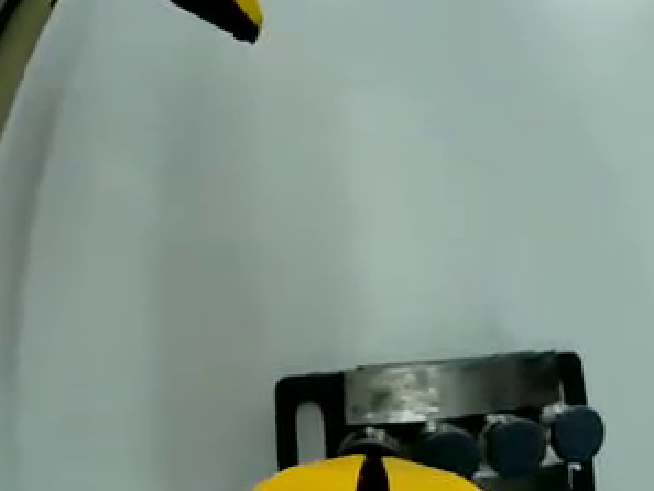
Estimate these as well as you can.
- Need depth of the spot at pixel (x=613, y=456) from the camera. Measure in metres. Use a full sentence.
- The distance from the camera to the spot at pixel (x=613, y=456) is 0.173 metres.
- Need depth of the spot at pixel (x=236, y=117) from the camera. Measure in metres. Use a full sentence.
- The spot at pixel (x=236, y=117) is at a depth of 0.249 metres.
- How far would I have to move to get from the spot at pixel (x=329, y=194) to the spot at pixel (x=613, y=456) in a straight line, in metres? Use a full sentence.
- A straight line from the spot at pixel (x=329, y=194) to the spot at pixel (x=613, y=456) would be 0.190 metres long.
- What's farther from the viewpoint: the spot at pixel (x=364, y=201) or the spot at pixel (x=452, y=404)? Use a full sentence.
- Of the spot at pixel (x=364, y=201) and the spot at pixel (x=452, y=404), the more distant from the viewpoint is the spot at pixel (x=364, y=201).
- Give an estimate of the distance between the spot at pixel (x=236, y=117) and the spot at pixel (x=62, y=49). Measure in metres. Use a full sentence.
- The spot at pixel (x=236, y=117) and the spot at pixel (x=62, y=49) sit about 0.169 metres from each other.
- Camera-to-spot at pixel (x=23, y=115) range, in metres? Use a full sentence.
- The distance from the camera to the spot at pixel (x=23, y=115) is 0.264 metres.
